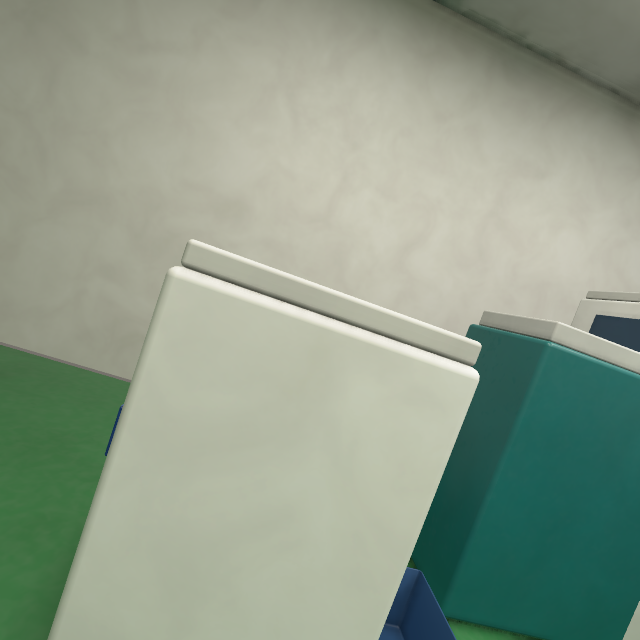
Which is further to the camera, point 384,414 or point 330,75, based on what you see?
point 330,75

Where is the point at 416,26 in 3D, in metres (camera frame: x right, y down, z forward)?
(0.652, -1.983, 2.534)

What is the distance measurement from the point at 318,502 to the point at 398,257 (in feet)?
7.321

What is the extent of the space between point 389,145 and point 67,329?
2501mm

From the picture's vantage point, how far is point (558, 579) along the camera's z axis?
4.708ft

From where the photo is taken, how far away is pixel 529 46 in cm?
262.0

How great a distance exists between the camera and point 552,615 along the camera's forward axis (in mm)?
1450

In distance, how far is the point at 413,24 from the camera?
2.530 meters

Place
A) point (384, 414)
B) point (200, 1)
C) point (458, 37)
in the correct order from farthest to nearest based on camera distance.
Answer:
1. point (458, 37)
2. point (200, 1)
3. point (384, 414)

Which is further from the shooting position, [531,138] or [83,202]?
[531,138]

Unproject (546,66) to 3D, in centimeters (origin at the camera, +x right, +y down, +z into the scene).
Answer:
(161.6, -180.9, 267.5)

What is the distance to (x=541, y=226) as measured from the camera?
9.208 ft

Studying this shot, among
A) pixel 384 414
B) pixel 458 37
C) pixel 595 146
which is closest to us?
pixel 384 414

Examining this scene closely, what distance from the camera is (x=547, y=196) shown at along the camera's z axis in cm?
278.6

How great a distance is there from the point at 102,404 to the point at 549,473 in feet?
7.145

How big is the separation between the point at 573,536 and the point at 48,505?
6.231ft

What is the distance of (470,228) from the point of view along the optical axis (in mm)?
2740

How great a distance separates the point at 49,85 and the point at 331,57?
1774 millimetres

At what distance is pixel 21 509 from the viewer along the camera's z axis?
1.221 metres

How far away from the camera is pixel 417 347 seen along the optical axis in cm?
69.8

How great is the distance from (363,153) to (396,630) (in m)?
2.561

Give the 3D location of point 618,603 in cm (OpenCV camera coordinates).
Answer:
(118.1, 112.2, 148.3)
